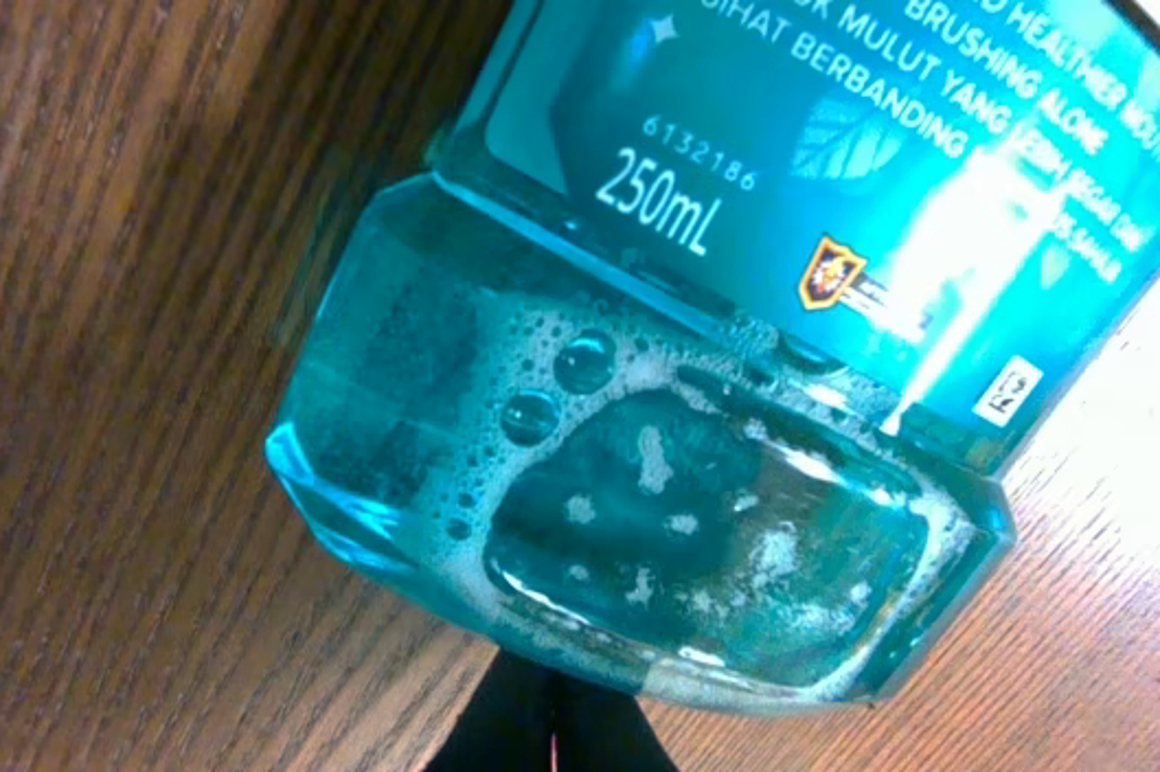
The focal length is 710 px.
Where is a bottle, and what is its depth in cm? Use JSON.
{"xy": [757, 270], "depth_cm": 5.6}
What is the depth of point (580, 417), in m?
0.06
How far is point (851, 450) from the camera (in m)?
0.06
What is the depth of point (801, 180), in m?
0.05
